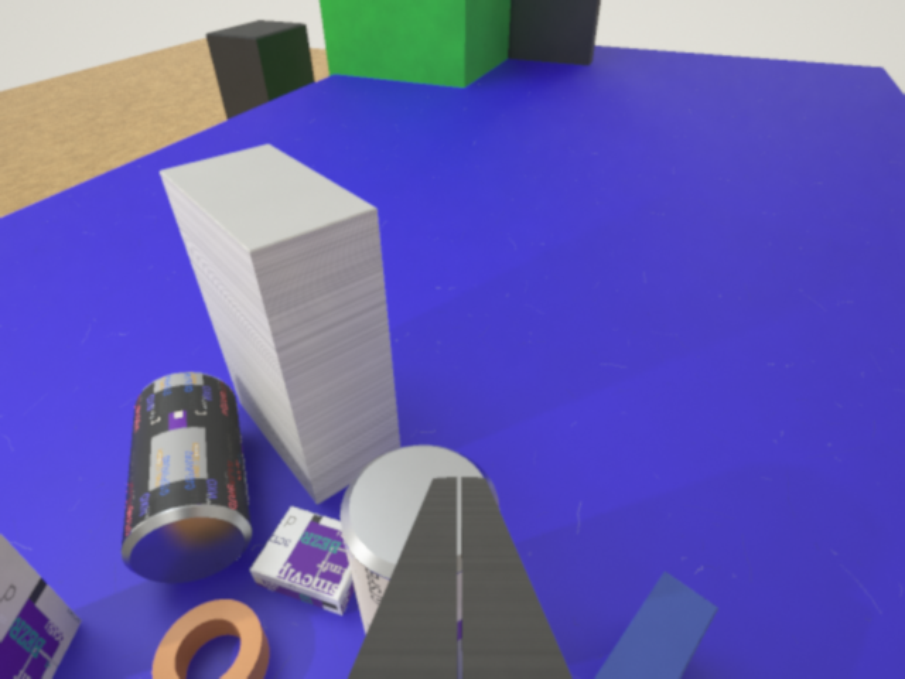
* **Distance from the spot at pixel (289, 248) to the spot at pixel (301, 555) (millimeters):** 179 millimetres
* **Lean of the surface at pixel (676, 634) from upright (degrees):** 90 deg
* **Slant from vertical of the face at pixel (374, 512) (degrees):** 90 deg
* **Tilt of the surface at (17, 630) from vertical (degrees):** 0 deg
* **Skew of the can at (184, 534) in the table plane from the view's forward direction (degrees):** 21 deg
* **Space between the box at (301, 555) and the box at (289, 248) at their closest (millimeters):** 16 millimetres
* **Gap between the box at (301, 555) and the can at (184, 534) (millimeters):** 10 millimetres
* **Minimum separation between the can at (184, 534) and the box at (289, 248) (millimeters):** 7 millimetres
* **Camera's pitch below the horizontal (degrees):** 39 deg
